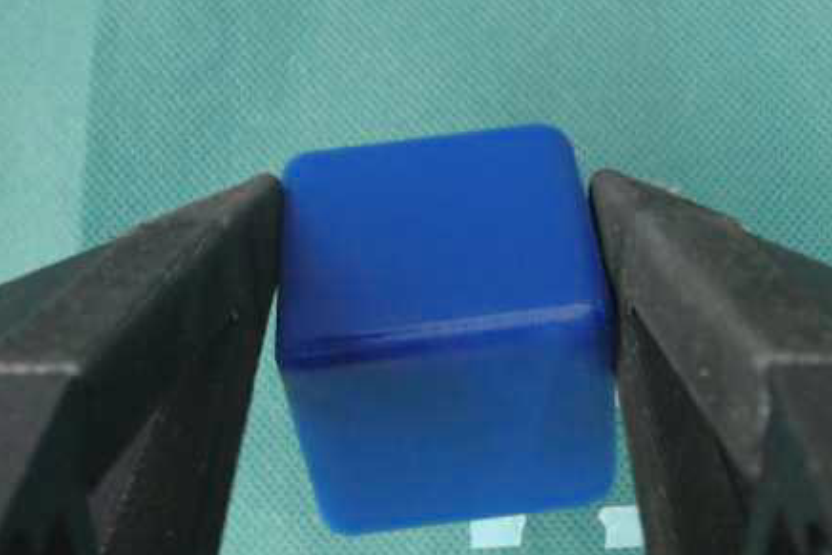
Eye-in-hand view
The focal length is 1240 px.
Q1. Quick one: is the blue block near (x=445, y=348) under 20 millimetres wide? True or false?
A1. False

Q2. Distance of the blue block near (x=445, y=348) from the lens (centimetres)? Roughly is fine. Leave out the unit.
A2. 14

